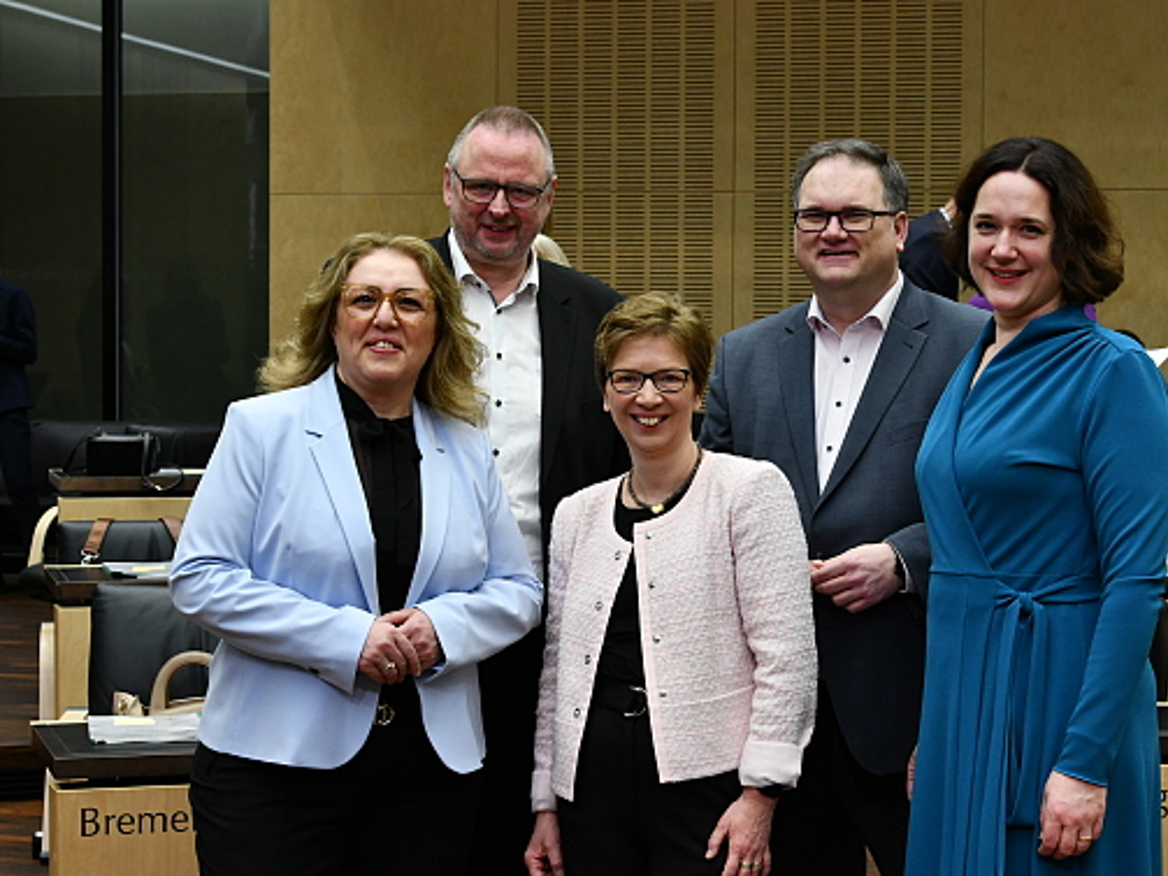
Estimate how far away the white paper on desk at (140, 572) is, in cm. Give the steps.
Endpoints: (103, 570), (170, 570)
True size ≈ 20.9 cm
Size in pixels = 170 - 103 = 67 px
Focal length ≈ 1650 px
Distance = focal length * true size / size in pixels = 1650 * 20.9 / 67 = 514.7 cm
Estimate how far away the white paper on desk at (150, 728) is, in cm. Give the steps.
Endpoints: (88, 731), (199, 727)
True size ≈ 22.2 cm
Size in pixels = sqrt((199 - 88)^2 + (731 - 727)^2) = 111 px
Distance = focal length * true size / size in pixels = 1650 * 22.2 / 111 = 330.0 cm
